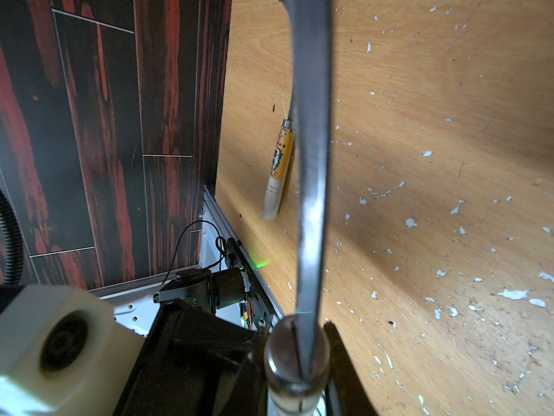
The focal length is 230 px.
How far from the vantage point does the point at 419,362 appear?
7.44 inches

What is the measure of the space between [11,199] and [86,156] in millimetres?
151

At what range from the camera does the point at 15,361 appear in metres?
0.073

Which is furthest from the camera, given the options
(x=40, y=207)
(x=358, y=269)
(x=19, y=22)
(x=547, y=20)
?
(x=40, y=207)

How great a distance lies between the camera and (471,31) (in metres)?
0.143

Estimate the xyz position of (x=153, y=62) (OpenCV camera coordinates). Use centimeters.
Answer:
(-25.5, -28.2, 49.4)

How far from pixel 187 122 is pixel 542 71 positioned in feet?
1.969

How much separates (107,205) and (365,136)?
0.618 m

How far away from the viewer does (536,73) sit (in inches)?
4.76

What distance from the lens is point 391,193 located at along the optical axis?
19.8 centimetres

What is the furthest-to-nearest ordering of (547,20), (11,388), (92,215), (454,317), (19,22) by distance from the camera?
(92,215) > (19,22) > (454,317) > (547,20) > (11,388)

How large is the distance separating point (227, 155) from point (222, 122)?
73 millimetres

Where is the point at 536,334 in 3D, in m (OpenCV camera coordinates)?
(0.152, 0.069, 0.129)

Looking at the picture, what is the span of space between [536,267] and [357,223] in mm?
126

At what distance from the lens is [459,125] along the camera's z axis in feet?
0.500

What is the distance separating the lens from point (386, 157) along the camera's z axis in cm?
20.0

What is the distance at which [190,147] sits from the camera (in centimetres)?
61.5

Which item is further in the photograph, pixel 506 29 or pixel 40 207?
pixel 40 207

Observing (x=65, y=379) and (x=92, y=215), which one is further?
(x=92, y=215)

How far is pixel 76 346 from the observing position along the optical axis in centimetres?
9.2

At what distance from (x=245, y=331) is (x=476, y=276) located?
15.8 cm

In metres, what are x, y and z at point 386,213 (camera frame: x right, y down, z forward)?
(0.099, 0.005, 0.203)

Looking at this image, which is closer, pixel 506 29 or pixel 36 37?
pixel 506 29
